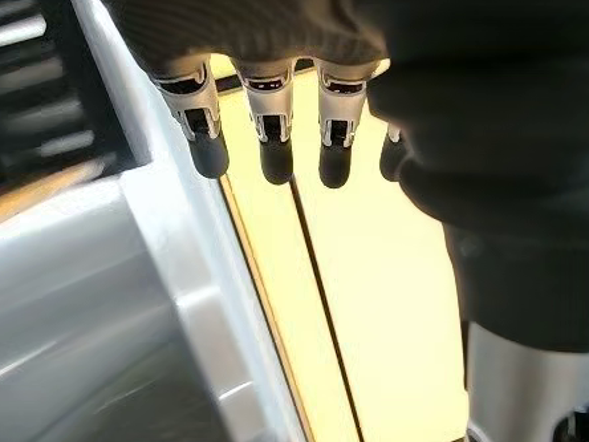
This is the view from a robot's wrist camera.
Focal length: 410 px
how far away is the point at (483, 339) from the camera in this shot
approx. 0.065 m
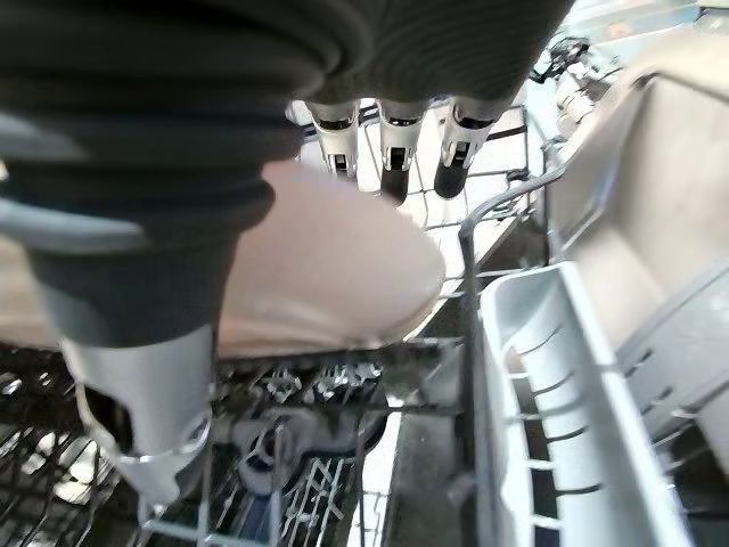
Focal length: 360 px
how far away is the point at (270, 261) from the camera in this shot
approx. 0.084 m
